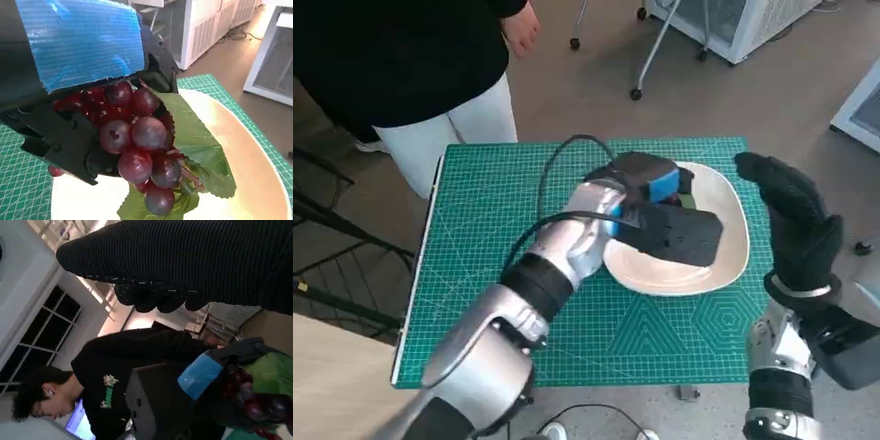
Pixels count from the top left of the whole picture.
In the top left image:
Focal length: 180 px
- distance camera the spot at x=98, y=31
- 0.2 ft.
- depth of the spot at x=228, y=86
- About 5.9 ft from the camera.
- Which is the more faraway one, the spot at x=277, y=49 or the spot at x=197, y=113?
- The spot at x=277, y=49, by depth.
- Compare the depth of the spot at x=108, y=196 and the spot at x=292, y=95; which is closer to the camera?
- Closer: the spot at x=108, y=196
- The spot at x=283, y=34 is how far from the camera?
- 4.2 ft from the camera.
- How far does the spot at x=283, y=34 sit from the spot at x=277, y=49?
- Estimated: 0.4 ft.
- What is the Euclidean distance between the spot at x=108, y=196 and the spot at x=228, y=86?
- Estimated: 6.0 ft.
